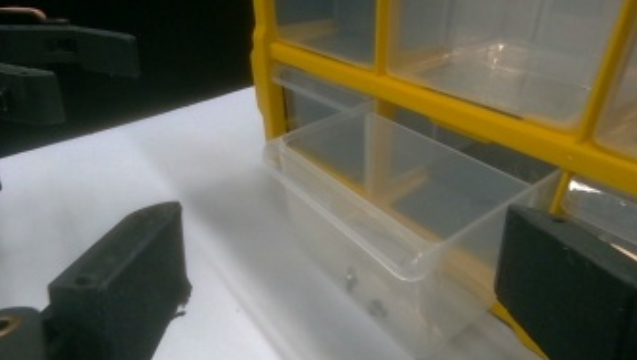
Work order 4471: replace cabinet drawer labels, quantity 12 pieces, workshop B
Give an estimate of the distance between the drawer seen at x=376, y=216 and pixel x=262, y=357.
That's roughly 12.1 cm.
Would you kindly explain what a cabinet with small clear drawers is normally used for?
It is normally used for storing and sorting small items such as screws and craft parts.
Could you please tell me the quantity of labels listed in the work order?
12 pieces
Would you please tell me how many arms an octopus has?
Eight arms
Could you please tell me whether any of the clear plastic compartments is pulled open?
Yes, one is.
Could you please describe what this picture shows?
A yellow-framed organizer with clear plastic drawers, one of them pulled out, stands on a white surface with dark gripper fingers in the foreground.
